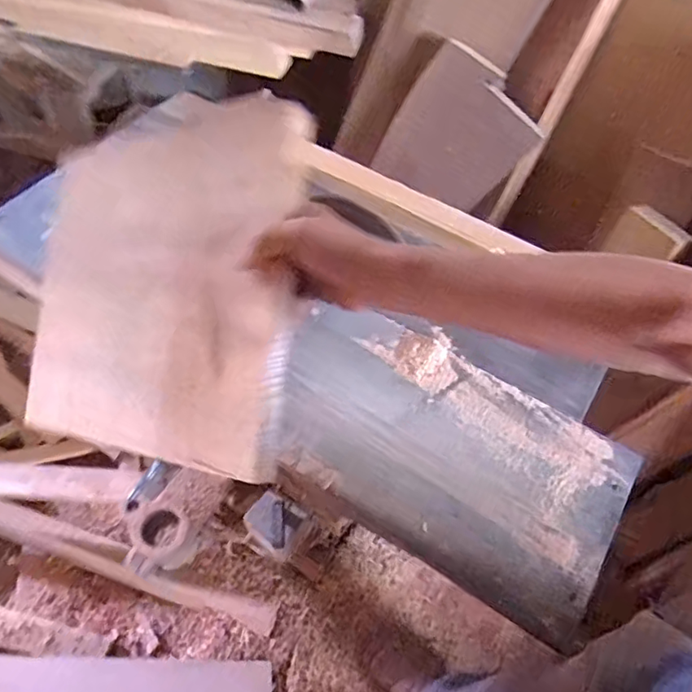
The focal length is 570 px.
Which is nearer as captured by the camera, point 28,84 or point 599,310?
point 599,310

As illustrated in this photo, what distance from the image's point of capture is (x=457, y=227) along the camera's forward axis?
881 mm

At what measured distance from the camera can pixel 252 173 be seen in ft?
1.511

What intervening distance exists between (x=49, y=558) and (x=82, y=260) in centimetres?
84.6

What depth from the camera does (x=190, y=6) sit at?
1.235 m

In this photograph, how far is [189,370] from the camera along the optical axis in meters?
0.487

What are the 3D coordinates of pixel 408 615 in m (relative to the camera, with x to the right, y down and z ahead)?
(0.125, 0.541, 1.142)

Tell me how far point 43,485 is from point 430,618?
0.796 m

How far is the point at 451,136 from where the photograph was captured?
117.8 centimetres

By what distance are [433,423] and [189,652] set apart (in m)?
0.698

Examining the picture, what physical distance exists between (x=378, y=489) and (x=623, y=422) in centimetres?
67.0

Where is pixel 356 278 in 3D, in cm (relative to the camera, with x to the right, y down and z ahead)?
(0.8, -5.3, 44.1)

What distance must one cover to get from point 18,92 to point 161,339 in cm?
138.5

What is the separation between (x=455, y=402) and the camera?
0.748 meters

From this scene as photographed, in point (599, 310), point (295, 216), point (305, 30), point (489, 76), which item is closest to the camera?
point (599, 310)

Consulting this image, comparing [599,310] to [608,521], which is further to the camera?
[608,521]

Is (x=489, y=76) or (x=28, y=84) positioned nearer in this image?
(x=489, y=76)

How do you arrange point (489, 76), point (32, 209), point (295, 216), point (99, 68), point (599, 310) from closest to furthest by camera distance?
point (599, 310), point (295, 216), point (32, 209), point (489, 76), point (99, 68)

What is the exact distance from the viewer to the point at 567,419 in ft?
2.439

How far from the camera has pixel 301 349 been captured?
78.2 centimetres

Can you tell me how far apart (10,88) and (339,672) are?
1632 mm

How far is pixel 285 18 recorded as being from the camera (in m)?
1.205

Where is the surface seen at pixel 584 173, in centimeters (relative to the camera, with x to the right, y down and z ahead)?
(43.8, -31.8, 104.5)
